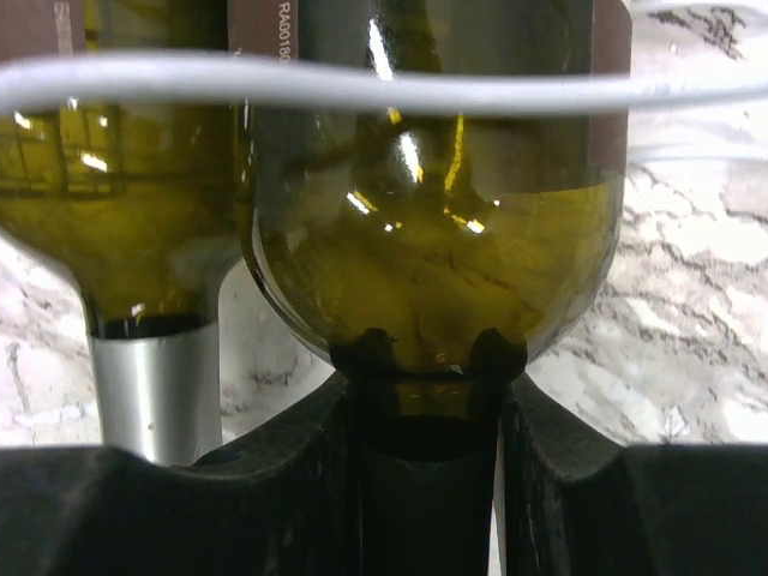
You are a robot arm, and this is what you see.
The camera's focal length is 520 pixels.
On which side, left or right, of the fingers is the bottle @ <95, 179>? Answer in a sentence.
The bottle @ <95, 179> lies to the gripper's left.
